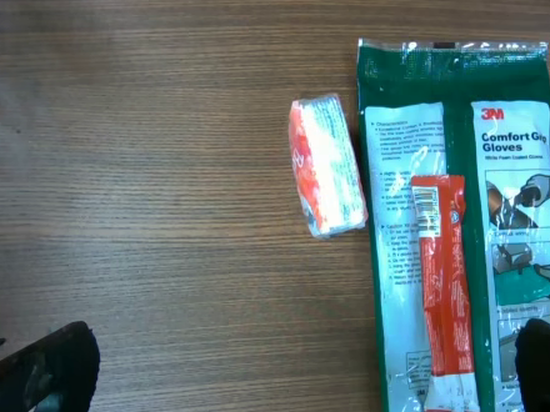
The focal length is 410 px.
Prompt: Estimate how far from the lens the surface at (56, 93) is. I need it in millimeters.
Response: 262 millimeters

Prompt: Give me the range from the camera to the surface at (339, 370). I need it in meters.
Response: 0.252 meters

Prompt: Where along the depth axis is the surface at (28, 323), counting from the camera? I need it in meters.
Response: 0.251 meters

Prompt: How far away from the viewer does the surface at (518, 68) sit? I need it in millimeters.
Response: 263 millimeters

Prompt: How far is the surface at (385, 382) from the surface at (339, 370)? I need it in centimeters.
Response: 2.9 centimeters

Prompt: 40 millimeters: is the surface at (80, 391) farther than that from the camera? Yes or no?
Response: Yes

